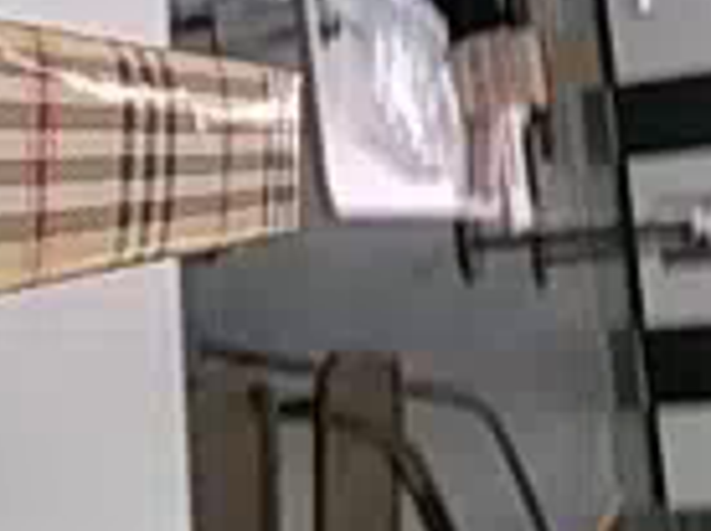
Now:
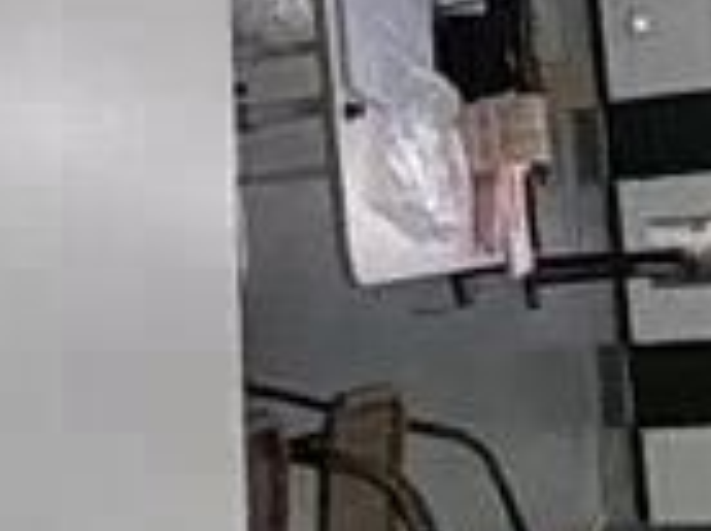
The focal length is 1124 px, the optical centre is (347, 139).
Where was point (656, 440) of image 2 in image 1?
[672, 424]
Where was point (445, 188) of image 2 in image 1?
[434, 126]
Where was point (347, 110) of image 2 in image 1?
[322, 31]
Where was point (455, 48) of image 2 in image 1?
out of view
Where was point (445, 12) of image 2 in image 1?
out of view
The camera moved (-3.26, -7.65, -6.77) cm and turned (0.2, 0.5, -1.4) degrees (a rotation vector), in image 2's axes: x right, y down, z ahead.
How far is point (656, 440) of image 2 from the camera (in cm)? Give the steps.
Same point in image 1: (672, 424)
Lens distortion: small
Without the rotation = (672, 424) rotated by (-0.2, -0.5, 1.4) degrees = (655, 435)
Shift in y = 435 - 440 = -5 px, too small to triangulate
Estimated depth ≈ 877.0 cm
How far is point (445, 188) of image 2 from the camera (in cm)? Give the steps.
Same point in image 1: (434, 126)
Lens distortion: small
Without the rotation = (434, 126) rotated by (-0.2, -0.5, 1.4) degrees = (424, 132)
Shift in y = 132 - 188 = -56 px
Pixels from centre = 132 - 139 = -7 px
Depth = (focal length · move down - pixels from centre · move ahead) / shift = (1124 · (-7.65) - (-7) · (-6.77)) / (-56) = (-8598.6 - 47.39) / (-56) = -8645.99 / (-56) = 154.4 cm
